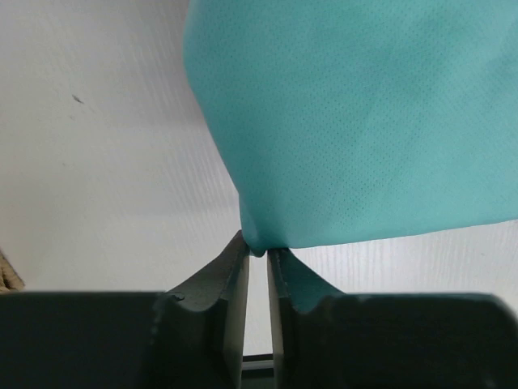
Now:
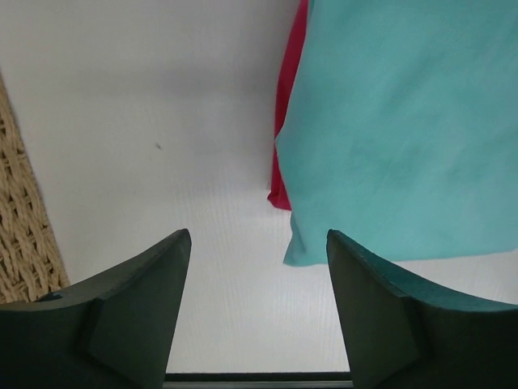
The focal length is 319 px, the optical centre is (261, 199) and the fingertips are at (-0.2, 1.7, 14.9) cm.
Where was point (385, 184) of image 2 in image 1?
[386, 95]
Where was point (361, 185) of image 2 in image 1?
[344, 104]
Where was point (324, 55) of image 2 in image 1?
out of view
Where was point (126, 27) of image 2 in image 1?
out of view
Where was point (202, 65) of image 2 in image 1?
out of view
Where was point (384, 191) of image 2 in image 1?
[385, 109]
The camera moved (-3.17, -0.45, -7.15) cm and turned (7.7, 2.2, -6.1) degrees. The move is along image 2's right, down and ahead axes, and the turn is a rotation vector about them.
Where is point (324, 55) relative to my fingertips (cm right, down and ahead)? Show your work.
Match in image 1: out of view, so can't triangulate
Depth by eye: about 16.2 cm
Right of the camera = (x - centre x) * depth / focal length = (324 - 261) * 16.2 / 319 = 3.2 cm
Down from the camera = (y - centre y) * depth / focal length = (55 - 199) * 16.2 / 319 = -7.3 cm
From the fingertips = (right, down, depth) - fingertips = (3.2, -7.3, 16.2) - (-0.2, 1.7, 14.9) = (3.4, -9.0, 1.3) cm
Would closing now pinch that exact spot? no
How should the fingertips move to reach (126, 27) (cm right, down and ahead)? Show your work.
Match in image 1: out of view, so can't triangulate
Depth by eye: about 24.0 cm
Right of the camera: about -10.3 cm
Down from the camera: about -13.1 cm
From the fingertips = (right, down, depth) - fingertips = (-10.3, -13.1, 24.0) - (-0.2, 1.7, 14.9) = (-10.1, -14.8, 9.1) cm
Would closing now pinch that exact spot? no
